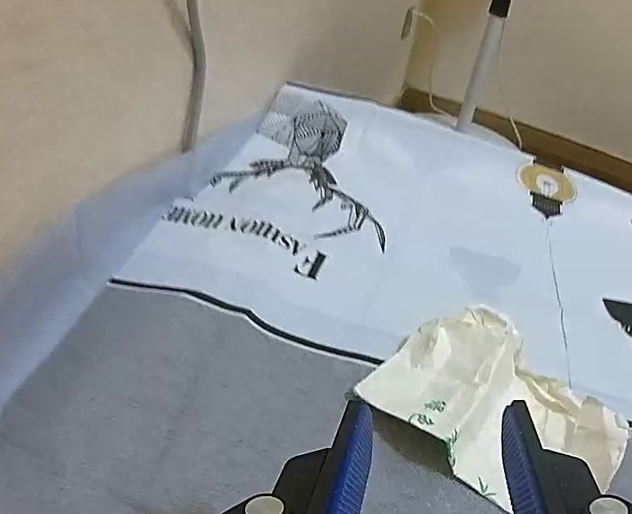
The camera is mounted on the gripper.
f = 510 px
> Is the crumpled white paper bag @ (464, 385) more remote from the camera than point (623, 24)?
no
> Between point (556, 161) and point (162, 511), which is nearer the lens?
point (162, 511)
> When you look at this picture and think about how far things are from the camera, which would you say is nearer, point (518, 140) or point (387, 422)?
point (387, 422)
> If I'm looking through this camera, how far away is point (425, 75)? Use m. A rough figure will do.
1.5
> what depth is point (575, 61) at
Use m. A rough figure will do.
1.3
> Please give distance of the crumpled white paper bag @ (464, 385) from point (556, 161). Use m. A rough figure will do.
1.4
